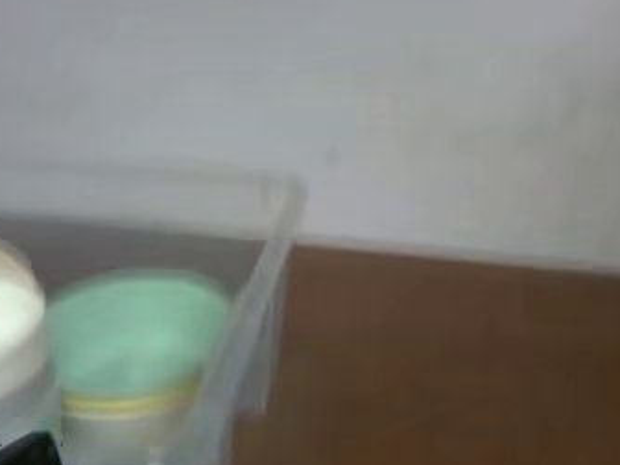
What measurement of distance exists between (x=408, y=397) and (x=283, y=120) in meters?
0.317

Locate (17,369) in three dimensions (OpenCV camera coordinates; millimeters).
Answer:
(-146, 69, 308)

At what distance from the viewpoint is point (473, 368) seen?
43.9 centimetres

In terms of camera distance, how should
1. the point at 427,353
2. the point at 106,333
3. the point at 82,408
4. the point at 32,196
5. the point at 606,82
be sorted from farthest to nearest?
1. the point at 32,196
2. the point at 606,82
3. the point at 427,353
4. the point at 106,333
5. the point at 82,408

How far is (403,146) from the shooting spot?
1.951 feet

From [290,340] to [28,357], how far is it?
0.199m

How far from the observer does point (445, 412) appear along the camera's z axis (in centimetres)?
39.2

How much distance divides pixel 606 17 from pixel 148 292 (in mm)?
452

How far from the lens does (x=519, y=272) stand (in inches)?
23.21

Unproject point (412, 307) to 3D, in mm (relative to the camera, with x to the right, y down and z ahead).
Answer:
(90, 65, 518)

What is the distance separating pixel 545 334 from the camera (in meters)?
0.482

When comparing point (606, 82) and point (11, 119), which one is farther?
point (11, 119)

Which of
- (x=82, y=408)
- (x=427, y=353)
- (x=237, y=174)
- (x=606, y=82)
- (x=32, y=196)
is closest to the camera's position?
(x=82, y=408)

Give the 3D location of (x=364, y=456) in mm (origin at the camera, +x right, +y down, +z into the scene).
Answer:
(33, 135, 356)

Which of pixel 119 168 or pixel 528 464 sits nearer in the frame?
pixel 528 464

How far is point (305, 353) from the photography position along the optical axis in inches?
17.80

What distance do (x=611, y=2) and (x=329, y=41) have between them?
0.837 ft

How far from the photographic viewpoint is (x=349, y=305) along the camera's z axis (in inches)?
20.41

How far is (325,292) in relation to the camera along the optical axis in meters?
0.538

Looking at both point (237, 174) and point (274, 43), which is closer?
point (274, 43)

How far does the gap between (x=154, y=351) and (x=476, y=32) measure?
1.289 ft

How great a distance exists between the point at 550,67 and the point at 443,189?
0.152 meters

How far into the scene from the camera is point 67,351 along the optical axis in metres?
0.383
